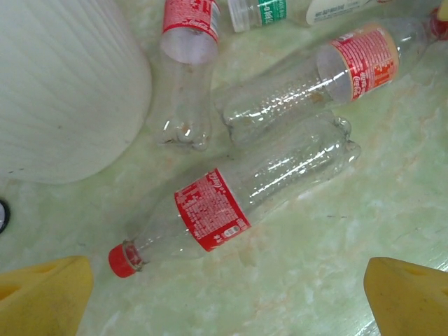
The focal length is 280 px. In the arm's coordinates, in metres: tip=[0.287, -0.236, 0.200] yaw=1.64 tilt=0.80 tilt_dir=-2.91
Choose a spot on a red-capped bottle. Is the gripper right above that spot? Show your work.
Red-capped bottle: at (213, 211)
Spot straight below the gripper: (257, 248)
Offset right in the picture ~ -0.031 m
Offset up in the picture ~ 0.030 m
Picture right, in the arm's axes = (cos(yaw), sin(yaw)) = (cos(1.64), sin(1.64)) = (-0.069, 0.998)
Picture up, in the arm's axes = (-sin(yaw), cos(yaw)) = (-0.998, -0.069)
Move = offset right * picture right + offset up * picture up = -0.031 * (-0.069, 0.998) + 0.030 * (-0.998, -0.069) = (-0.028, -0.033) m
Target = tip + move = (0.287, -0.236) + (-0.028, -0.033) = (0.259, -0.269) m
Length of the move = sqrt((-0.028)**2 + (-0.033)**2) = 0.043 m
Lined up (within 0.02 m)? 0.043 >= 0.02, so no
